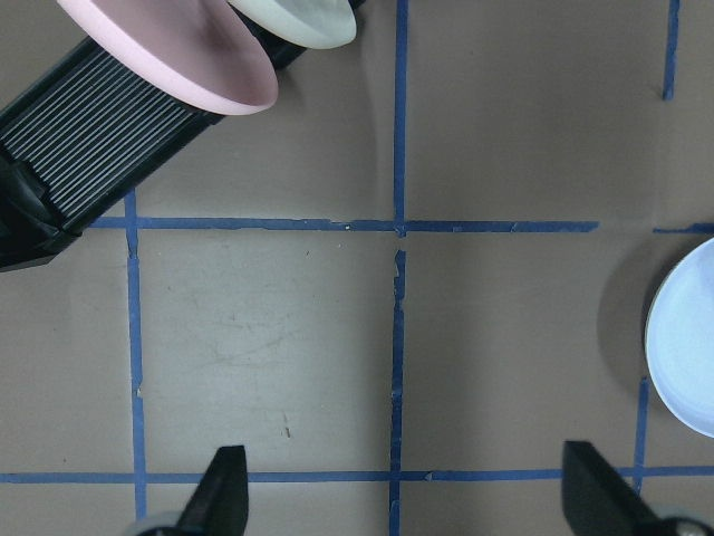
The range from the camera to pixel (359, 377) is 484 mm.
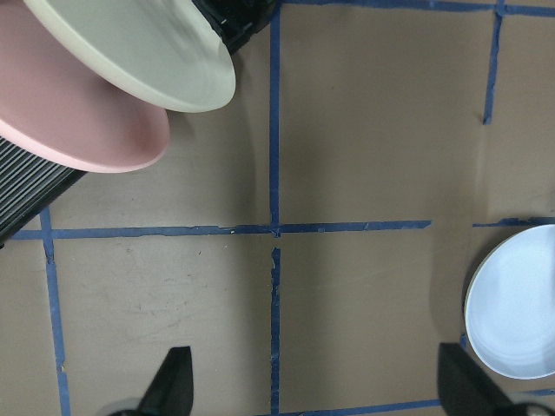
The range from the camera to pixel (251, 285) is 459 mm.
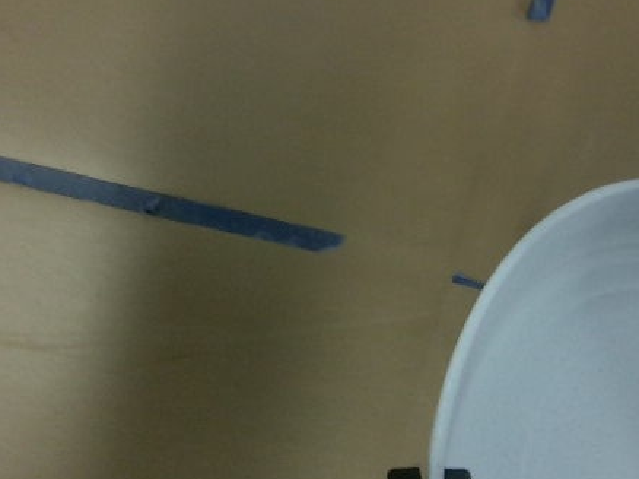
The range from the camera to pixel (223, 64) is 282 mm.
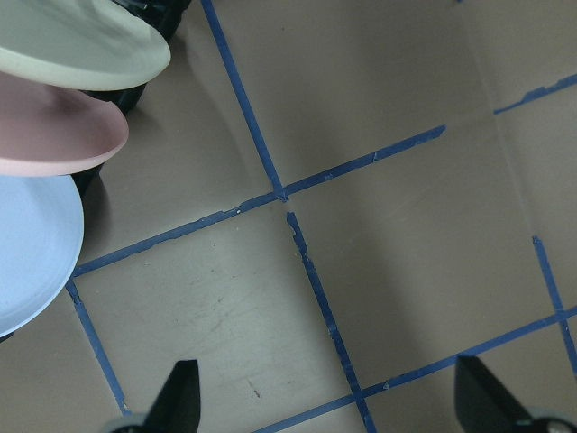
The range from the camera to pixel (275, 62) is 419 mm.
